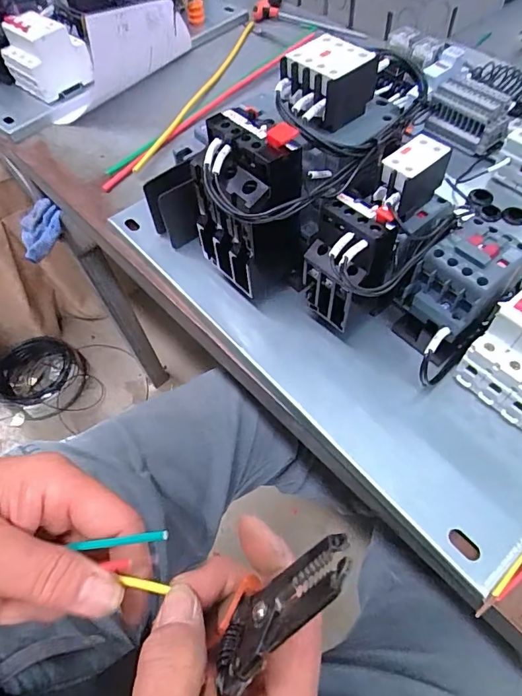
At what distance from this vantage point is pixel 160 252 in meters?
0.41

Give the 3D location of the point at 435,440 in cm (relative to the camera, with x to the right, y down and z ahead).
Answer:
(12.0, 6.3, 30.5)

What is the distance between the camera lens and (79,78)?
0.55 m

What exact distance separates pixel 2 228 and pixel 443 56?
82.7cm

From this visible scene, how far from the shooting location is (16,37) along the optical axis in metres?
0.51

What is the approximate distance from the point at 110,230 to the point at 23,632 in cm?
33.8

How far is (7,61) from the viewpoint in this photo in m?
0.54

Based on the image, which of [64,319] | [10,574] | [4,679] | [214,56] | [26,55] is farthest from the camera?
[64,319]

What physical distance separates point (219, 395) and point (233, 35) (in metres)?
0.56

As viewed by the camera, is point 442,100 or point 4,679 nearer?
point 4,679

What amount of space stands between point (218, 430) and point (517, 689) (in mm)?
344

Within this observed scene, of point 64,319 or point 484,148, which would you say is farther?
point 64,319

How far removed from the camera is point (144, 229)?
0.42m

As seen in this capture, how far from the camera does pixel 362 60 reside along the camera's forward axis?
0.29 m

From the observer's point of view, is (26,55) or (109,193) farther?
(26,55)

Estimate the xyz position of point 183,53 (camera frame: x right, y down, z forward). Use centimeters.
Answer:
(-10.9, -41.2, 62.0)

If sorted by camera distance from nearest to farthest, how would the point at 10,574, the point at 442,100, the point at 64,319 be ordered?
the point at 10,574, the point at 442,100, the point at 64,319

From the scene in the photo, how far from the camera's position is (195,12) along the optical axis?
2.071 feet

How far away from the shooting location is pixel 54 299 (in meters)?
1.14

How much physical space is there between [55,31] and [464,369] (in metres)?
0.57

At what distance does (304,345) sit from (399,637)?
11.13 inches

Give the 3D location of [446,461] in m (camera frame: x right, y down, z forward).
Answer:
(0.123, 0.075, 0.295)

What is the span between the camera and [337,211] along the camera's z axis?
27.7cm
